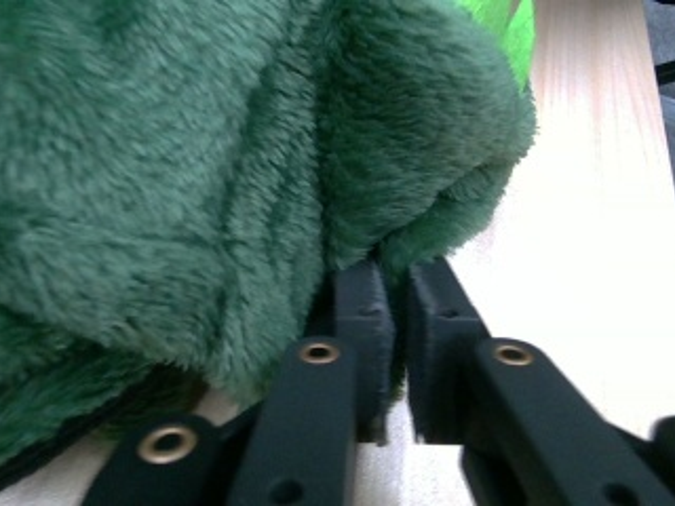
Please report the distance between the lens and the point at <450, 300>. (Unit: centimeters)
8.0 cm.

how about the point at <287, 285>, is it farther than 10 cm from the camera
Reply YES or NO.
NO.

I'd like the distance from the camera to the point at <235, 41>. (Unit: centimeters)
7.2 cm.

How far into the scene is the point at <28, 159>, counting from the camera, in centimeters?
7.0 cm.

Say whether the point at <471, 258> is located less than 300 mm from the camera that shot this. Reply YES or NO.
YES.

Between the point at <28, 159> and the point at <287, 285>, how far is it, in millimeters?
45 mm.

